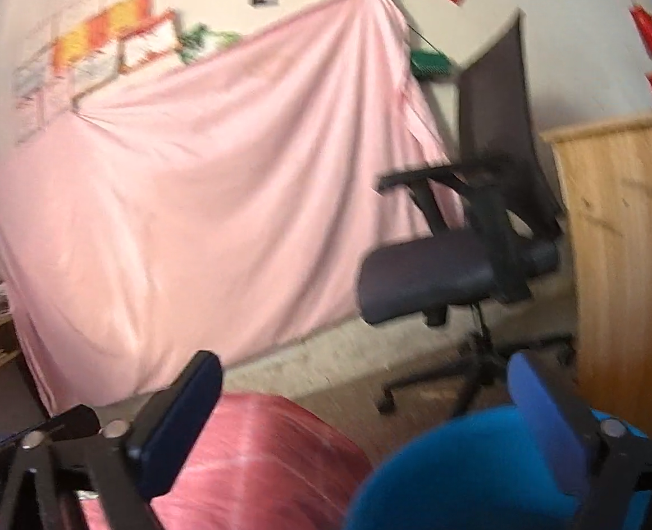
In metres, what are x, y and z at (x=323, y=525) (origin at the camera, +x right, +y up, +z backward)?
(-0.009, -0.218, -0.229)

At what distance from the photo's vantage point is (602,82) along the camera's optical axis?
113.3 cm

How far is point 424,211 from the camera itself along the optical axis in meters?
0.997

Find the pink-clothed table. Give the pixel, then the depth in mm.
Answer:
(255, 467), 262 mm

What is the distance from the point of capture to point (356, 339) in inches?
49.58

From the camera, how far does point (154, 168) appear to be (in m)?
1.070

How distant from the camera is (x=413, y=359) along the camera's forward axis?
1.276 metres

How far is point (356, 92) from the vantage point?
1.063 m

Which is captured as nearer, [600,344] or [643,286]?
[643,286]

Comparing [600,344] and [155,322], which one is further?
[155,322]

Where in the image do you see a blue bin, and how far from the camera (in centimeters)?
(395, 506), 24.4 centimeters

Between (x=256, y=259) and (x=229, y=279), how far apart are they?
0.388 feet

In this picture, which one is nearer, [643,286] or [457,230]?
[643,286]

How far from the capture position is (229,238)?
3.714ft

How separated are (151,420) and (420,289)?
55.8 cm

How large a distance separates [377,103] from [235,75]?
50.8 cm

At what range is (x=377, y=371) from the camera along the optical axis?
1.273 meters

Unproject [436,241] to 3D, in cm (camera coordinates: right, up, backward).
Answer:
(28.4, 6.0, -86.0)

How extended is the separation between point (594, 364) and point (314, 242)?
0.885 m
